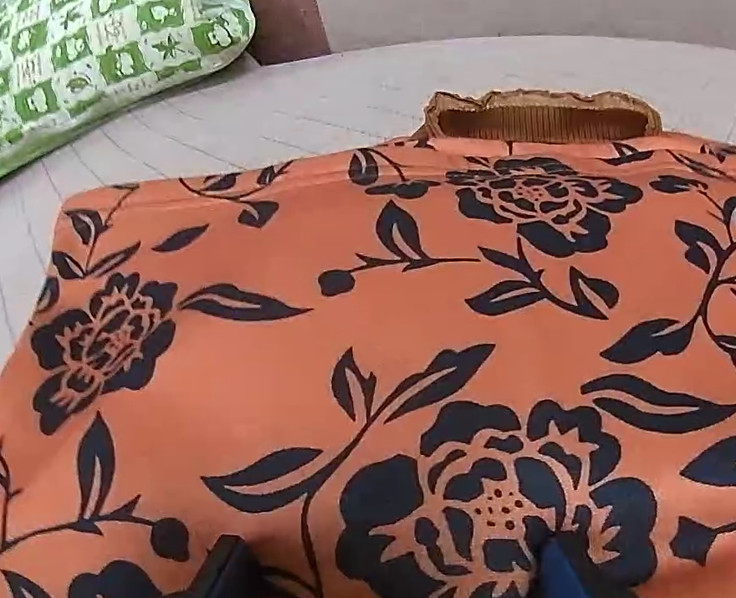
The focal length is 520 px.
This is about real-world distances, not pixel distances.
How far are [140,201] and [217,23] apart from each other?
326 mm

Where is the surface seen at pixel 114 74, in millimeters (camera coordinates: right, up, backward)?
(-246, 233, -431)

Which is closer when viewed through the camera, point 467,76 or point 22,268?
point 22,268

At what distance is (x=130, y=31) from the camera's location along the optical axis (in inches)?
16.35

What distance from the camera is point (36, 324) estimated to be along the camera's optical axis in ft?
0.641

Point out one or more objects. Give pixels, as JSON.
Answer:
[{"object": "orange flowered cloth", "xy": [478, 371]}]

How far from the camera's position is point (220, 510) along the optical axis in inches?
4.74

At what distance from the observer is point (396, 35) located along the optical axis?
0.500m

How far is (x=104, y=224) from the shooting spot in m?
0.232

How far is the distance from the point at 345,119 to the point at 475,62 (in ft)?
0.545

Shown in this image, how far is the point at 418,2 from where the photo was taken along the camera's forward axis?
0.479 m

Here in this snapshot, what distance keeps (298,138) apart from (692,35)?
0.461 m

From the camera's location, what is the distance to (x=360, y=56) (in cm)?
51.0

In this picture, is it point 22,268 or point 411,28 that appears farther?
point 411,28

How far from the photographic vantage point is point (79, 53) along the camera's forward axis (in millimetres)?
407

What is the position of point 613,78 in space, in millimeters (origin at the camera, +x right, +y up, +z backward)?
(206, 203, -385)

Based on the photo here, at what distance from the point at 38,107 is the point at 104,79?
2.86 inches
